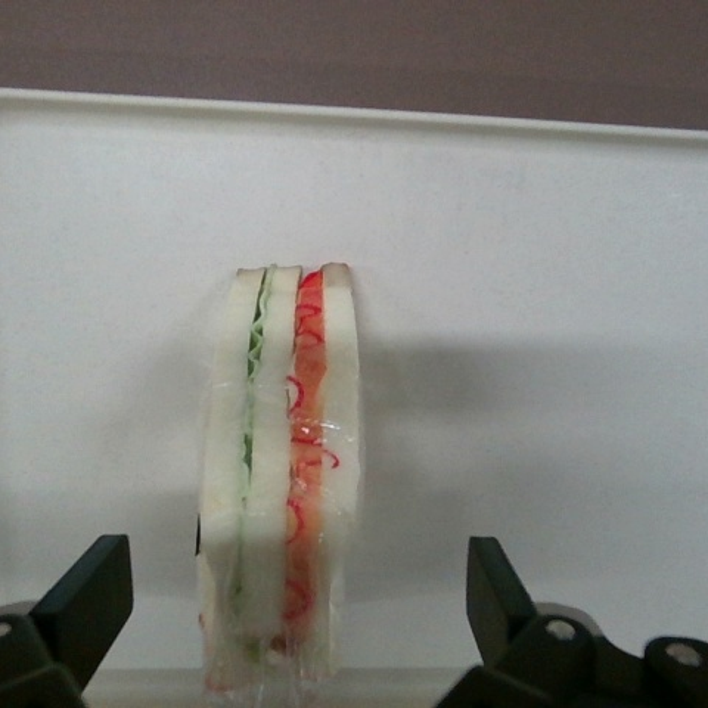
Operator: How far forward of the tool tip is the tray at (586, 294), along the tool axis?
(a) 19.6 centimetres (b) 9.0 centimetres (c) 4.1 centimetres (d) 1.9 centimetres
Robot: b
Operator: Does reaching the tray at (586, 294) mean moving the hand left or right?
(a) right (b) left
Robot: a
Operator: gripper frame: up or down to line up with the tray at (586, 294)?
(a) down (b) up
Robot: b
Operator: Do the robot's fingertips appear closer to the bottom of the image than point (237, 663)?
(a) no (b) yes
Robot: a
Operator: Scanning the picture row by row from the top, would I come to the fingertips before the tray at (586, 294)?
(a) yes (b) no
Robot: b
